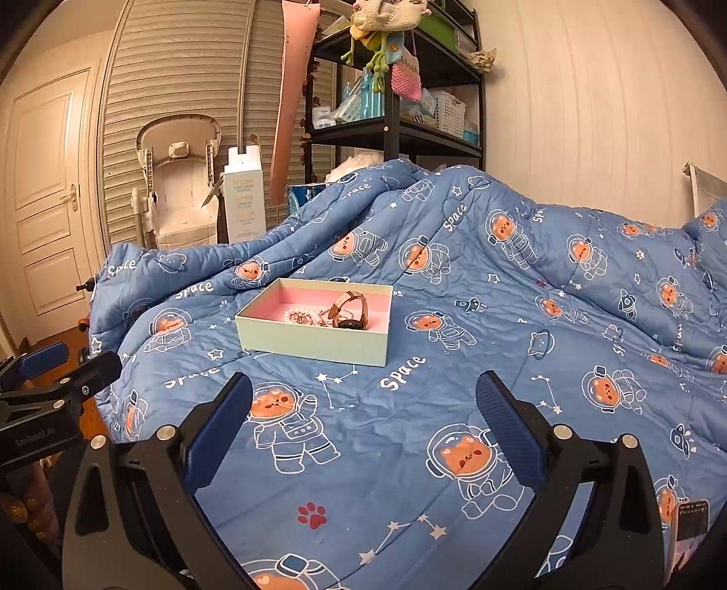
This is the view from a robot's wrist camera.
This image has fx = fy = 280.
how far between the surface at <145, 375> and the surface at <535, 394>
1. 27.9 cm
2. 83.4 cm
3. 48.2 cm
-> 3.
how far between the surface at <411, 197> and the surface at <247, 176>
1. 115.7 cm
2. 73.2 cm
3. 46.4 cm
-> 3.
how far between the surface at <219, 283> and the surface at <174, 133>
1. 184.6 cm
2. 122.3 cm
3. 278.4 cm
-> 2.
